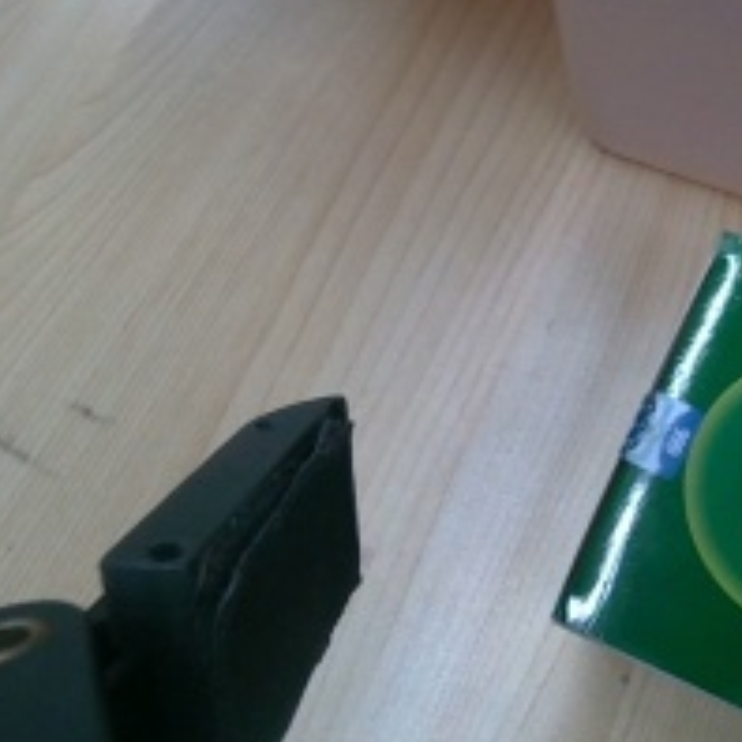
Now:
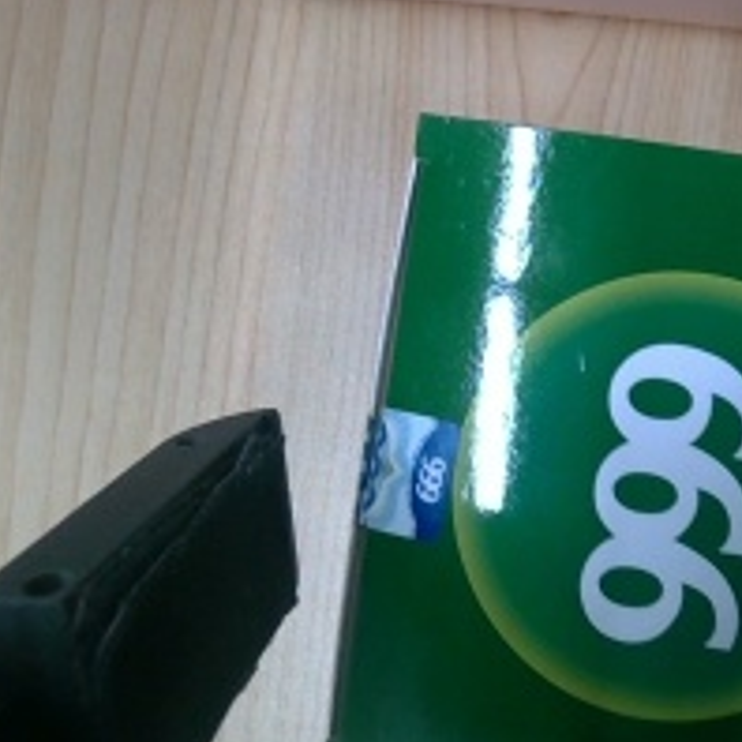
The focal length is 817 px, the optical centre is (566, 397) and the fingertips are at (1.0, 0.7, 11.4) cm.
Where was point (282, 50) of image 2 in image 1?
[578, 186]
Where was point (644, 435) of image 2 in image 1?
out of view
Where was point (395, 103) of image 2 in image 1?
[646, 239]
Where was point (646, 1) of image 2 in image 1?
out of view
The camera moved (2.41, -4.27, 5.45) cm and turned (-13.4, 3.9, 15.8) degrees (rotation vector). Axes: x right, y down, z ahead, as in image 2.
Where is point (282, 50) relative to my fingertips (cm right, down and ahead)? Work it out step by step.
Same point in image 1: (578, 186)
Lens distortion: small
Without the rotation = (578, 186) rotated by (13.4, -3.9, -15.8) degrees = (430, -21)
Disparity in x = 430 - 282 = 148 px
Pixels from centre = 430 - 566 = -136 px
Depth = (focal length × move right - pixels from centre × move ahead) / disparity = (817 × 2.41 - (-136) × 5.45) / 148 = (1968.97 - (-741.2)) / 148 = 2710.17 / 148 = 18.3 cm
Right of the camera = (x - centre x) × depth / focal length = (282 - 566) × 18.3 / 817 = -6.4 cm
Down from the camera = (y - centre y) × depth / focal length = (50 - 397) × 18.3 / 817 = -7.8 cm
Offset = (right, down, depth) - fingertips = (-6.4, -7.8, 18.3) - (1.0, 0.7, 11.4) = (-7.4, -8.5, 6.9) cm
Between the fingers? no
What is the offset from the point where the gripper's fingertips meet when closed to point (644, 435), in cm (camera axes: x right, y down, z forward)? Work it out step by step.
Same point in image 1: out of view, so can't triangulate
Depth by eye ≈ 10.0 cm
Right of the camera = (x - centre x) × depth / focal length = (644 - 566) × 10.0 / 817 = 1.0 cm
Down from the camera = (y - centre y) × depth / focal length = (435 - 397) × 10.0 / 817 = 0.5 cm
Offset = (right, down, depth) - fingertips = (1.0, 0.5, 10.0) - (1.0, 0.7, 11.4) = (0.0, -0.2, -1.4) cm
Between the fingers? yes
